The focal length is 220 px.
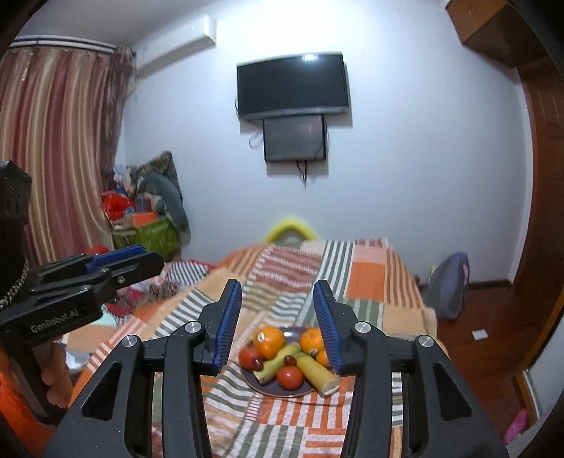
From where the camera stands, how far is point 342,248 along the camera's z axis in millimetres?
784

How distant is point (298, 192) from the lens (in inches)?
57.49

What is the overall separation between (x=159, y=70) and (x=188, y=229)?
1.588 meters

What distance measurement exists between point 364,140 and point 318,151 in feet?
1.071

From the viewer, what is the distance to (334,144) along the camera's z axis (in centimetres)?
129.5

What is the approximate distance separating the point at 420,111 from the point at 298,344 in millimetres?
1529

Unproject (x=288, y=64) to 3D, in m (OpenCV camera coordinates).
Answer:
(0.085, -1.116, 1.119)

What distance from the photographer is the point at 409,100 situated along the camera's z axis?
1.046 meters

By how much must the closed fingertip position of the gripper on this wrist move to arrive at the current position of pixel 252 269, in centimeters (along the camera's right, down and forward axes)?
(-7.9, 8.2, 57.7)

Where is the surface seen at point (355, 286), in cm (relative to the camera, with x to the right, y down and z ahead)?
(24.0, 16.0, 61.3)

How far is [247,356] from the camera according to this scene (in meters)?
0.370

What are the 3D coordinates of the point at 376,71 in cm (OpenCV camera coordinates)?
(67.1, -108.1, 104.2)

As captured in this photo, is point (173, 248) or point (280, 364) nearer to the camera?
point (280, 364)

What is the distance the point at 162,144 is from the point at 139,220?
0.719 m

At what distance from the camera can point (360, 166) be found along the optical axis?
129.2 cm

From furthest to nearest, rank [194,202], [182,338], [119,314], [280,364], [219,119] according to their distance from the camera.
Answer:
[194,202]
[219,119]
[119,314]
[280,364]
[182,338]

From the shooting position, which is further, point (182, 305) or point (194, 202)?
point (194, 202)

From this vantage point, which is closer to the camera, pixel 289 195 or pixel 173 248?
pixel 289 195

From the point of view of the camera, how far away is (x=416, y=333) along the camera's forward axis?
0.414 meters

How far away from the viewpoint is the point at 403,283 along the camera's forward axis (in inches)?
24.05

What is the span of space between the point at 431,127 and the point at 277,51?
1.195 m

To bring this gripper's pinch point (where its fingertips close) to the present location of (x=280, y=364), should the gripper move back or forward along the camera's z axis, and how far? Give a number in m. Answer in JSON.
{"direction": "forward", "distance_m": 0.231}

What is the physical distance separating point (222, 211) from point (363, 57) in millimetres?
1563

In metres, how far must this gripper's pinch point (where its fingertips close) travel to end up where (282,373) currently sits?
0.299

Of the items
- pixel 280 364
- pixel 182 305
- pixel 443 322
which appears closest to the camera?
pixel 280 364

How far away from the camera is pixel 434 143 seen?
3.563ft

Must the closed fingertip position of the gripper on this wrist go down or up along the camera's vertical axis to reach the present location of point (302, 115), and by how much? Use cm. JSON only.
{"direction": "up", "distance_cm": 77.9}
